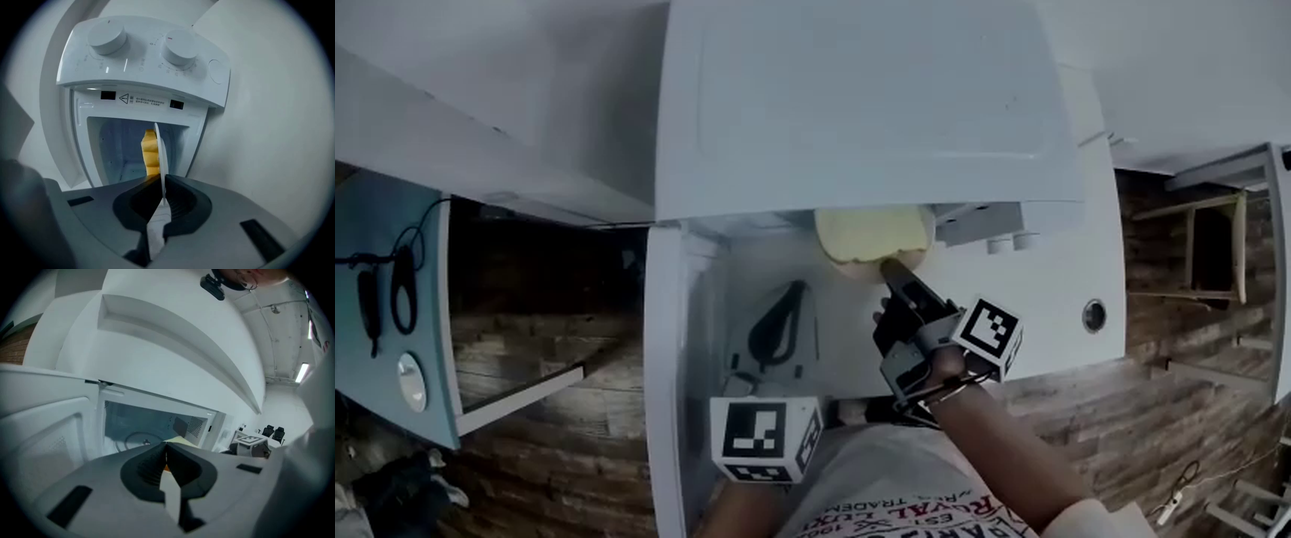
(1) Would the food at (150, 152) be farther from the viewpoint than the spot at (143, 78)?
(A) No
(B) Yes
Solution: (B) Yes
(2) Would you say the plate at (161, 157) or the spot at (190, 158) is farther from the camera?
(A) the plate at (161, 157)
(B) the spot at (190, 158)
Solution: (B) the spot at (190, 158)
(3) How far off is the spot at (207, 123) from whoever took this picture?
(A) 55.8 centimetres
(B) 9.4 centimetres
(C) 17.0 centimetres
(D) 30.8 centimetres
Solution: (C) 17.0 centimetres
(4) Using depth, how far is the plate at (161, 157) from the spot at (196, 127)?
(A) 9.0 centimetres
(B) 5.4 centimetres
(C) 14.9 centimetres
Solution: (A) 9.0 centimetres
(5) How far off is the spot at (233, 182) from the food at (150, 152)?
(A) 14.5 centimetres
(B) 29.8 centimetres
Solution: (A) 14.5 centimetres
